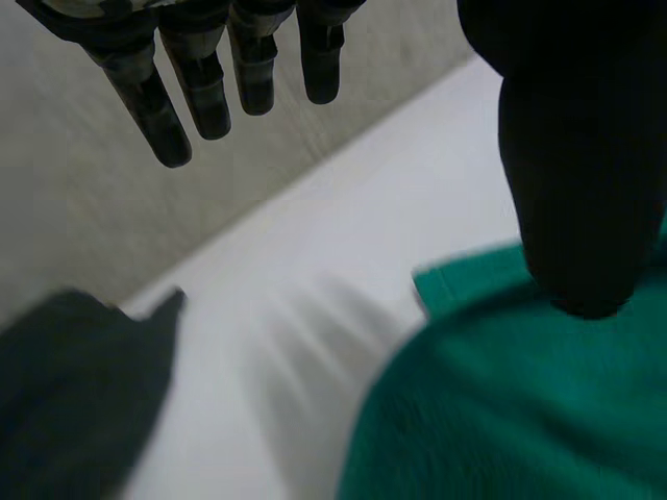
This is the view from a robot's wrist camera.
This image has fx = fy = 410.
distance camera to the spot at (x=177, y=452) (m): 0.271
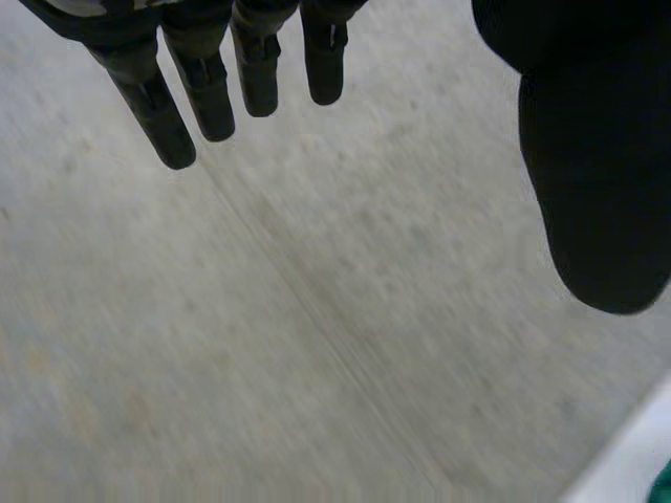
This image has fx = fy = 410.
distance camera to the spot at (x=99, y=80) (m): 0.662
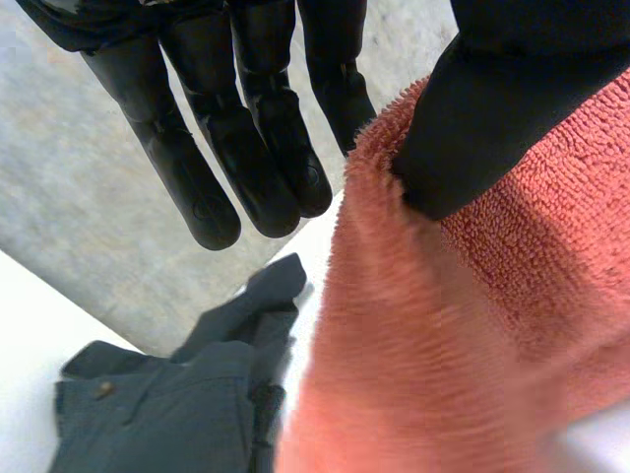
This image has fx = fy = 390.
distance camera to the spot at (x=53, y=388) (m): 0.433
